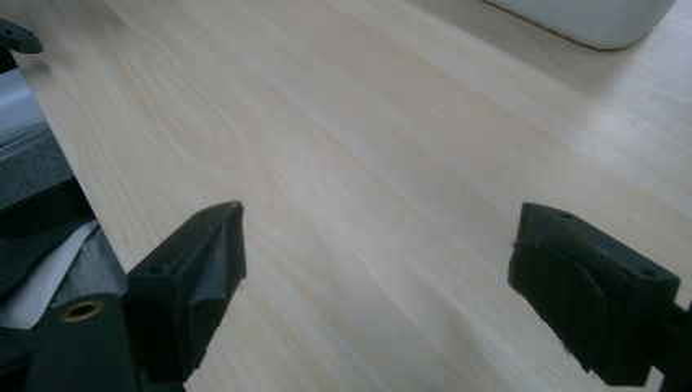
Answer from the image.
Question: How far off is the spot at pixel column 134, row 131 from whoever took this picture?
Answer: 19.0 centimetres

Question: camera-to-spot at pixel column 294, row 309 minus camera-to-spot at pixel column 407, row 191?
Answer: -2.8 centimetres

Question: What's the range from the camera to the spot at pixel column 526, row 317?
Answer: 12.9 centimetres

